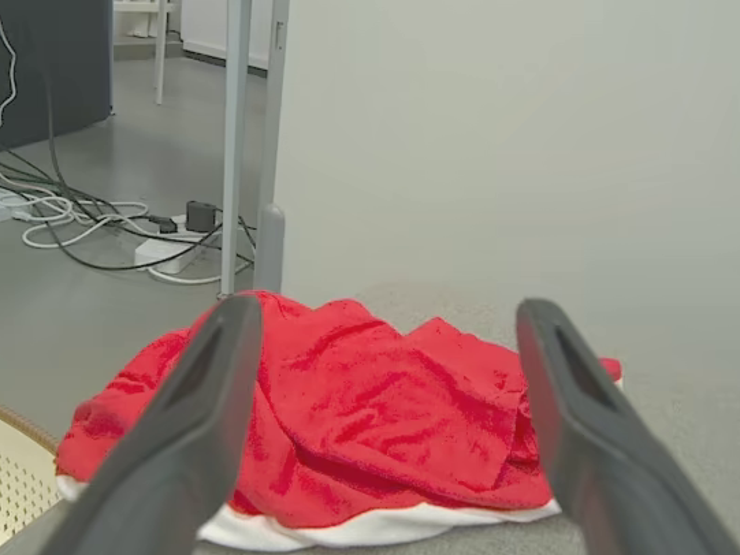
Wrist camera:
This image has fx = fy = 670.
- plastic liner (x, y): Not in view.
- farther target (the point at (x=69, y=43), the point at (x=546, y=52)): The point at (x=69, y=43).
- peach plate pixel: Not visible.
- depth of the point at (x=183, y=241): 141.8 cm.
